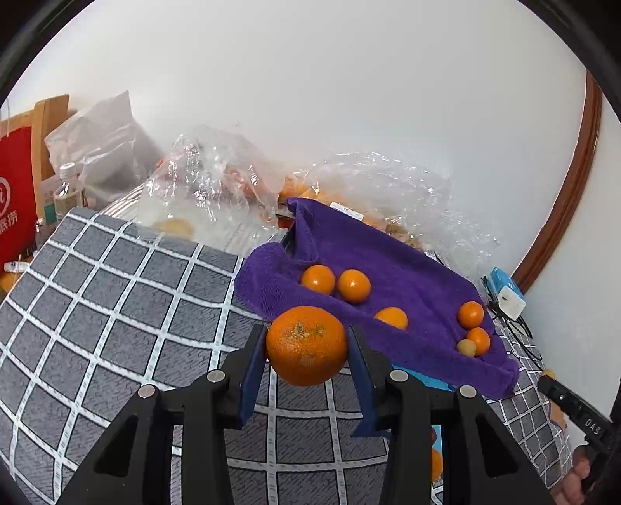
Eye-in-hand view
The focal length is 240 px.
> The point at (x=257, y=243) from the point at (x=292, y=180), distance? In cm, please.
16.7 cm.
> The point at (x=356, y=453) from the point at (x=414, y=136), distance? In cm, please.
50.7 cm.
> The point at (x=184, y=402) from the point at (x=141, y=249), distance? In cm, please.
17.8 cm.
> In this picture, how far from the camera is the point at (x=356, y=453)? In cm, please.
12.6 cm.
> Tell me how far into the scene the point at (x=292, y=180) sits, measured from the camera. In cm, please.
38.5 cm.
> Is the camera closer to the point at (x=257, y=243) than to the point at (x=349, y=93)? Return a boolean.
True
> Depth reading at the point at (x=184, y=402)? In cm, please.
6.4 cm.
